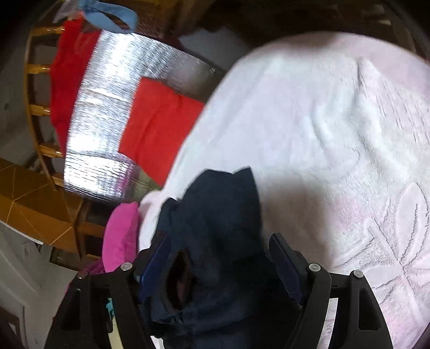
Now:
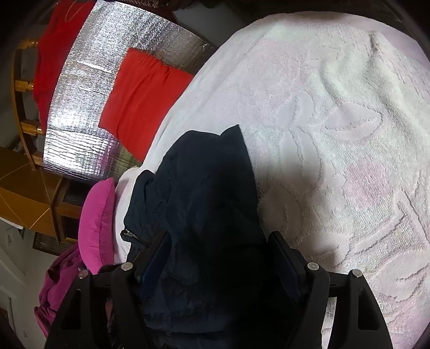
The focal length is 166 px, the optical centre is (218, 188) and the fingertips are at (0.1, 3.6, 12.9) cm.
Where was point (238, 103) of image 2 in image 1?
[245, 142]
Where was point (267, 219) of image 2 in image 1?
[267, 241]
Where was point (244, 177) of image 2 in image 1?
[252, 210]
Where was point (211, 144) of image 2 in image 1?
[227, 182]
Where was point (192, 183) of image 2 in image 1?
[210, 210]
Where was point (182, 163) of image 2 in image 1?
[202, 196]
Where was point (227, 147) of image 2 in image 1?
[240, 186]
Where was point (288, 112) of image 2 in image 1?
[284, 154]
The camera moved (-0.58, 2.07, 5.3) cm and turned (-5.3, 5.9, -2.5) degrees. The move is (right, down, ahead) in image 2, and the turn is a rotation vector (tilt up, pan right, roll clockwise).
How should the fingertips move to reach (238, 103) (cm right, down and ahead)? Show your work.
Match in image 1: (245, 142)
Lens distortion: too large to triangulate
Depth ≈ 21.8 cm
Right of the camera ≈ 2.9 cm
Down from the camera ≈ -12.3 cm
Offset = (right, down, depth) − fingertips = (2.9, -12.3, 21.8) − (0.1, 3.6, 12.9) = (2.8, -15.9, 8.9) cm
Is that point where the fingertips would close? no
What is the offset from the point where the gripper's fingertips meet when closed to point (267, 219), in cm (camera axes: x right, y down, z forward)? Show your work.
Match in image 1: (267, 241)
Lens distortion: too large to triangulate
Depth ≈ 14.1 cm
Right of the camera ≈ 4.3 cm
Down from the camera ≈ 2.8 cm
Offset = (right, down, depth) − fingertips = (4.3, 2.8, 14.1) − (0.1, 3.6, 12.9) = (4.2, -0.8, 1.2) cm
Is that point where the fingertips would close? maybe
